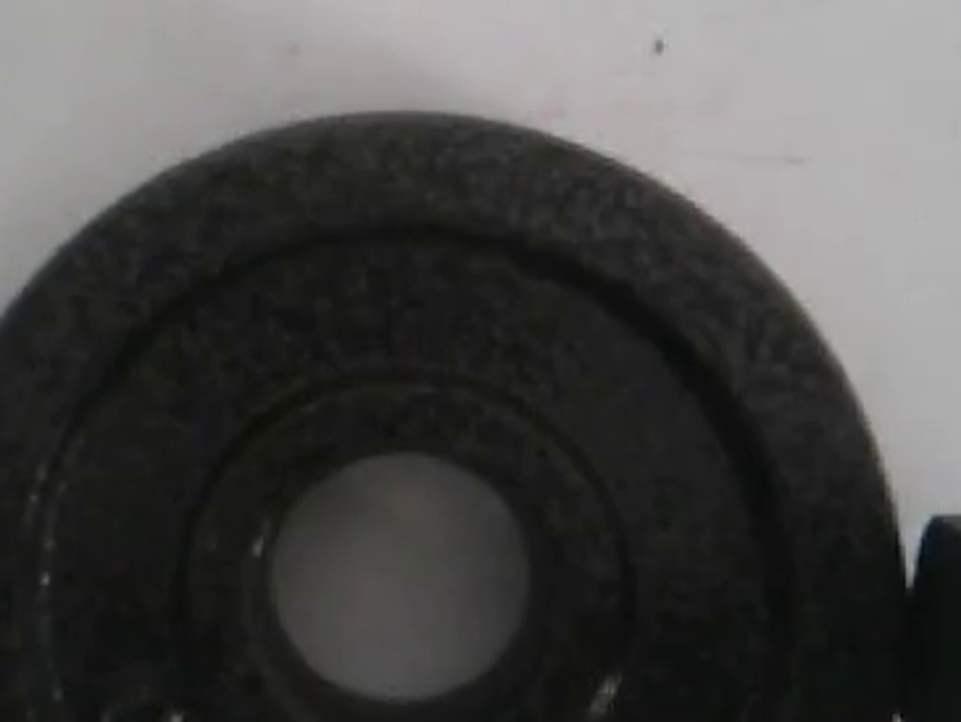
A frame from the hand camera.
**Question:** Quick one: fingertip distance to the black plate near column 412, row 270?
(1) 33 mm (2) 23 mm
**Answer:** (1) 33 mm

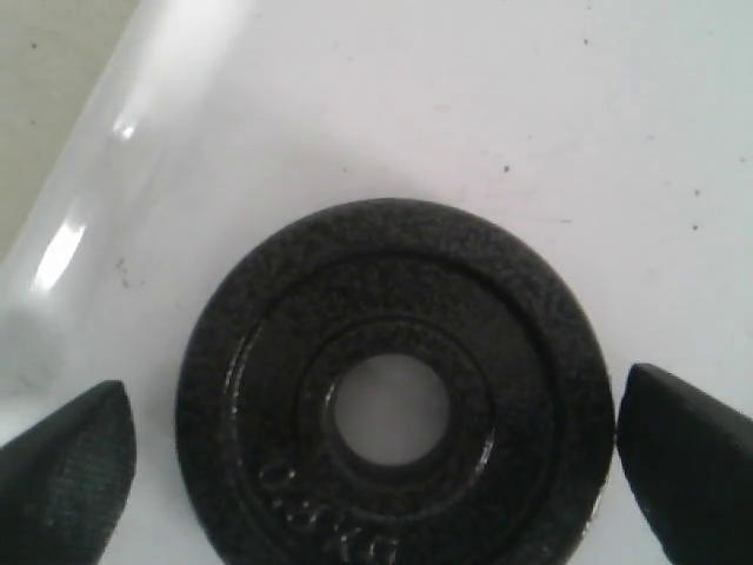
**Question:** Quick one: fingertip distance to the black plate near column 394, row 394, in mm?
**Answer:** 13 mm

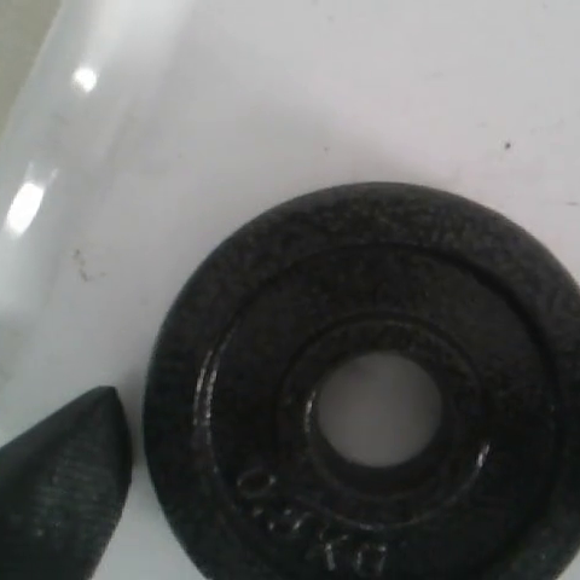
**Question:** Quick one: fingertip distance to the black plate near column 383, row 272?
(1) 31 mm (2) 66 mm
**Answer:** (1) 31 mm

